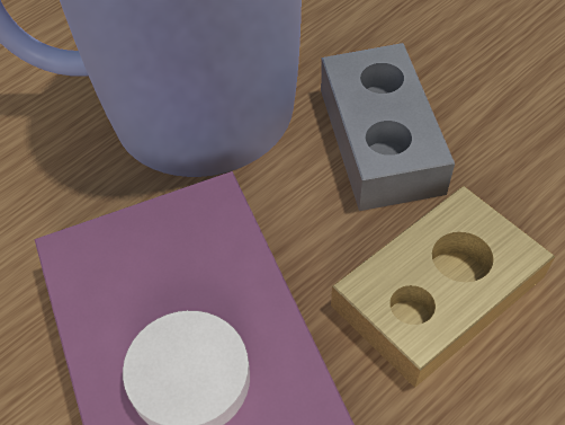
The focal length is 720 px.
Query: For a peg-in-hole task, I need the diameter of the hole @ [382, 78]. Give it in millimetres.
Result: 16
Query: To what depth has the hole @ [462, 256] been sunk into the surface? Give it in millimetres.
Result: 13
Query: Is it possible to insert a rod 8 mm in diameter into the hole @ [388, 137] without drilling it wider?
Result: yes
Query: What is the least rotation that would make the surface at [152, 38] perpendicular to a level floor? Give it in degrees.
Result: 1
